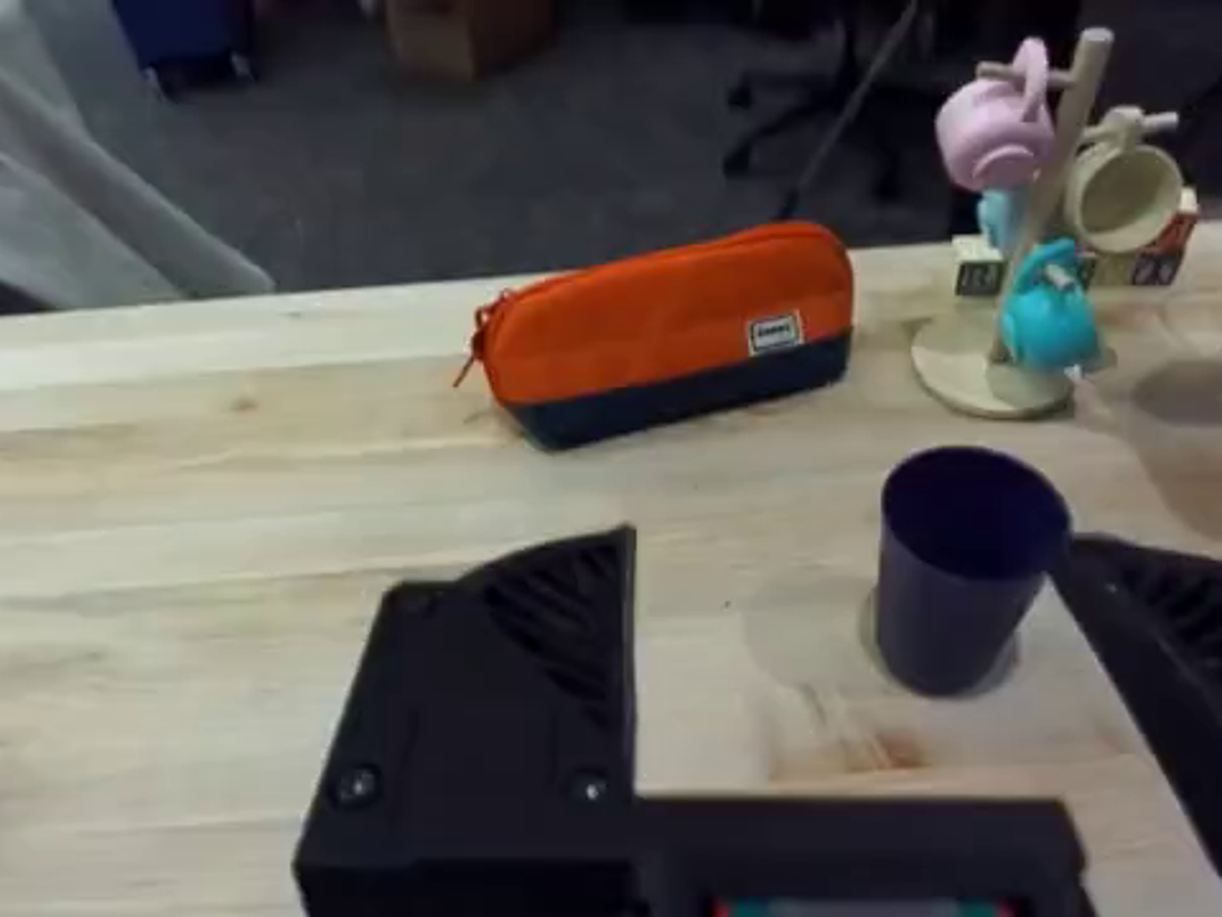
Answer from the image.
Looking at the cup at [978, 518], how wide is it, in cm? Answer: My estimate is 7.1 cm.
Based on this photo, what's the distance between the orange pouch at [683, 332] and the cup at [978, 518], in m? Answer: It comes to 0.205 m.
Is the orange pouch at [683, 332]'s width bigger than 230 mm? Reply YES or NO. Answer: NO
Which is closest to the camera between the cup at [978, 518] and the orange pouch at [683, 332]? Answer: It's the cup.
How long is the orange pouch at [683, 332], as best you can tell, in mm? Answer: 229 mm, roughly.
